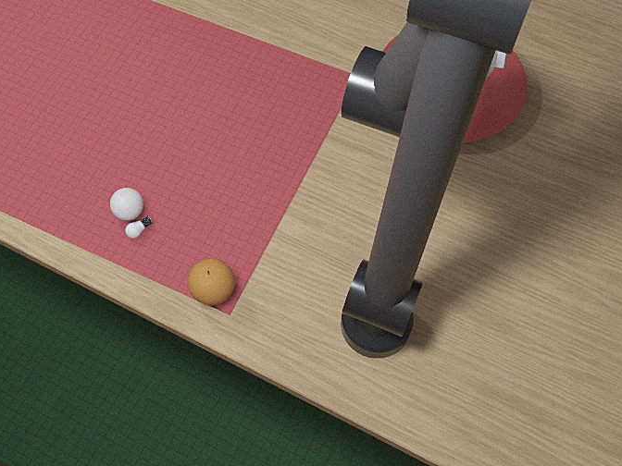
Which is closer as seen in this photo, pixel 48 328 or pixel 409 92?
pixel 409 92

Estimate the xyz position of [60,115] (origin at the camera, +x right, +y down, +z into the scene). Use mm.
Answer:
(-390, -184, 1141)

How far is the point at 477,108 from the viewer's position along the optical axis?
1147 mm

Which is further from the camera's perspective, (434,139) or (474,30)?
(434,139)

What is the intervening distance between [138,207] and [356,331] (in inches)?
13.88

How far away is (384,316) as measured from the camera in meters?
0.872

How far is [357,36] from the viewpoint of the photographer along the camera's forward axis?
121.3 centimetres

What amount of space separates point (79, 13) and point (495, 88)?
2.284 feet

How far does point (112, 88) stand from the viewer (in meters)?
1.164

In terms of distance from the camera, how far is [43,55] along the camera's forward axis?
1.192 meters

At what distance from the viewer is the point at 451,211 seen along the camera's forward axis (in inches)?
42.26

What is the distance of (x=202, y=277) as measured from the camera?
96.3 centimetres

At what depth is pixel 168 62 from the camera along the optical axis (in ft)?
3.893

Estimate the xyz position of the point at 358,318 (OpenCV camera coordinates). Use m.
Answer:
(0.057, 0.103, 0.892)

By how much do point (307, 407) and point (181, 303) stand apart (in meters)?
0.873

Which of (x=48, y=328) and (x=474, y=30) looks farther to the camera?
(x=48, y=328)

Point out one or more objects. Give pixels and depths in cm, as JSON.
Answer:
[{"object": "bulb", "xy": [137, 227], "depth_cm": 103.5}, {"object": "ball", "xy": [127, 203], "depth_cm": 102.4}]

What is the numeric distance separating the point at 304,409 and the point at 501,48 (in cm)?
140.3
